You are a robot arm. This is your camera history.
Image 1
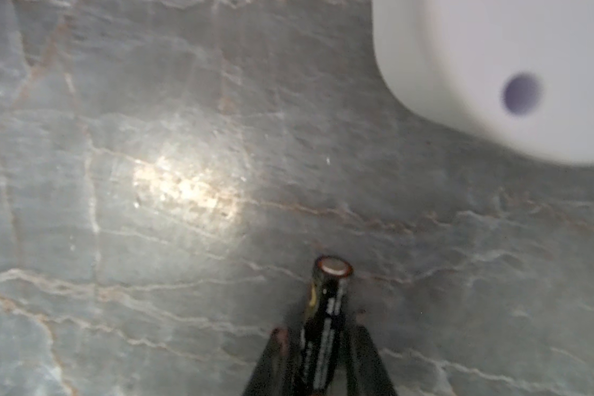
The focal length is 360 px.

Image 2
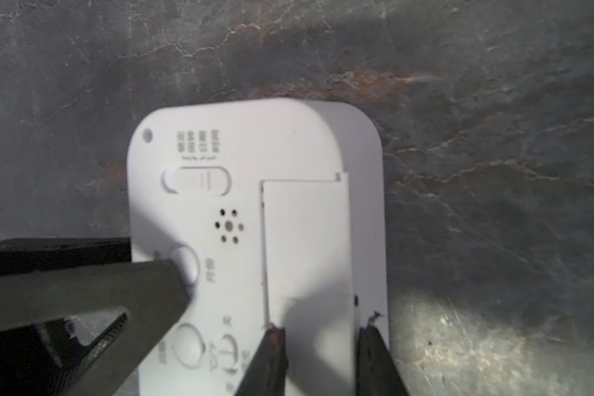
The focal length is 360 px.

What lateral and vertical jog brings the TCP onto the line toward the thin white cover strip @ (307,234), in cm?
0.3 cm to the left, then 2.9 cm up
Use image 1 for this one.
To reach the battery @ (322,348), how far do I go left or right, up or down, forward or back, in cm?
0.1 cm to the right, then 0.5 cm up, then 0.3 cm back
